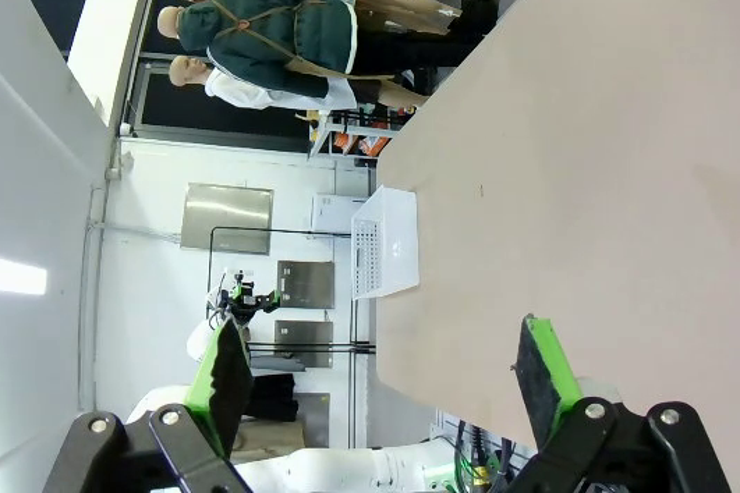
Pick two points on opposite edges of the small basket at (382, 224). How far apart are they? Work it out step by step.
True size ≈ 23.7 cm
Opposite edges: (382, 187), (386, 294)
Size in the image = sqrt((386 - 382)^2 + (294 - 187)^2) = 107 px
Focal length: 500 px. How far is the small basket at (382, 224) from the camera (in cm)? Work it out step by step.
Depth = focal length * true size / size in the image = 500 * 23.7 / 107 = 110.7 cm
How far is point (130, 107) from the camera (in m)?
4.29
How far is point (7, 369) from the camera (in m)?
2.25
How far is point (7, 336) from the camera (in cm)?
229.3
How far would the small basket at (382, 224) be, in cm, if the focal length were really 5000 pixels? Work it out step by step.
Depth = focal length * true size / size in the image = 5000 * 23.7 / 107 = 1107.5 cm
